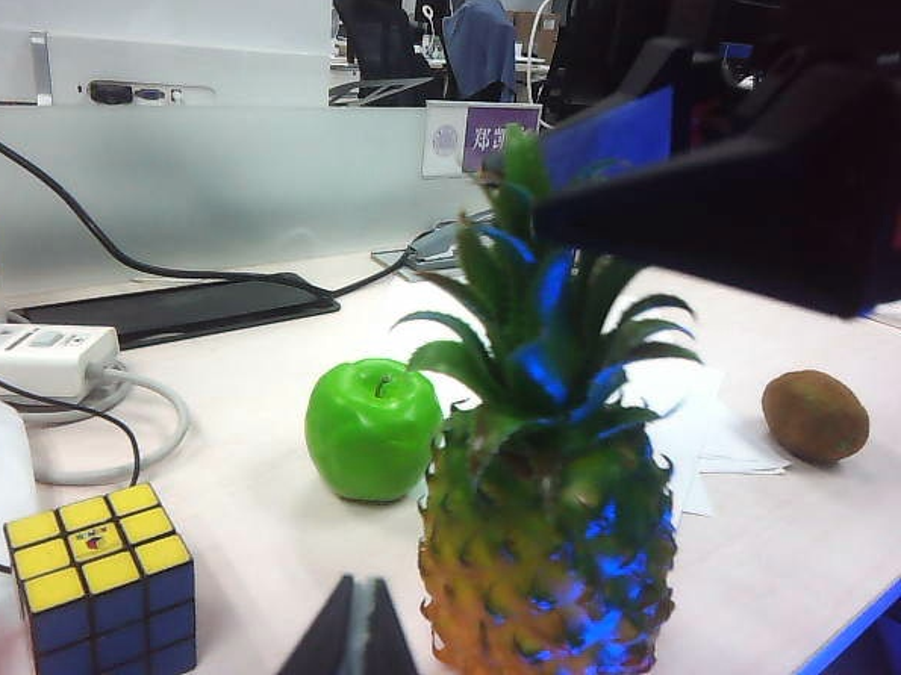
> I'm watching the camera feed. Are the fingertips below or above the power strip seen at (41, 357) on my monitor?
Below
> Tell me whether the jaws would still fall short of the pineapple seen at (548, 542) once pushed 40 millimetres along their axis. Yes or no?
Yes
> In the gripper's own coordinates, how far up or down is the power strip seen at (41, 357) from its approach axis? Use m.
0.154 metres down
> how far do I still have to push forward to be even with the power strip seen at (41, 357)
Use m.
0.297 metres
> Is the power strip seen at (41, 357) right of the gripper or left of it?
Left
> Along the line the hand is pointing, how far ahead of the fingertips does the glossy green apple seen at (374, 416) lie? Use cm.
22.7 centimetres
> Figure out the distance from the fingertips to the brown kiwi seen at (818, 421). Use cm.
45.0 centimetres
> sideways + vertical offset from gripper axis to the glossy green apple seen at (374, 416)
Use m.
0.022 metres to the left / 0.145 metres down
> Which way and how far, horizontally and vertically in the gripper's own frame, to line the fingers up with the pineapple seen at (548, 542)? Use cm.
4.8 centimetres to the right / 10.0 centimetres down
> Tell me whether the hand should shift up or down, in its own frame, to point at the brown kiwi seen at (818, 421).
Down
